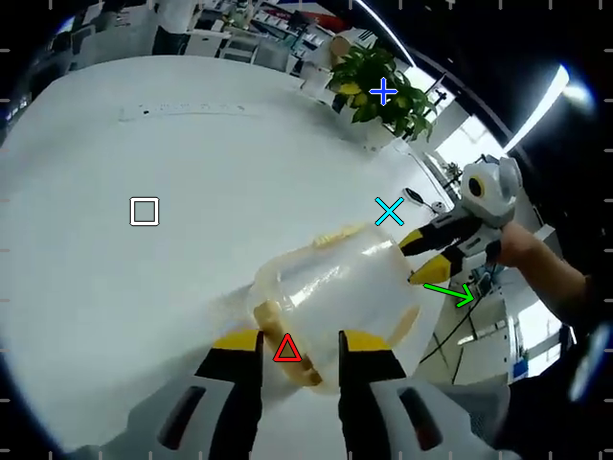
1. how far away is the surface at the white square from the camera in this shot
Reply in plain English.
Roughly 0.164 meters.
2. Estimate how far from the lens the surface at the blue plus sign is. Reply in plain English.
0.429 meters, roughly.
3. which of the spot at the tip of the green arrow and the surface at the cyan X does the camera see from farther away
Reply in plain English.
The spot at the tip of the green arrow is further away.
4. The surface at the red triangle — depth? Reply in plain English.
0.111 meters or so.
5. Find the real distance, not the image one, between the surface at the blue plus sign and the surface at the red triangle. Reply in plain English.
I get 0.620 meters.
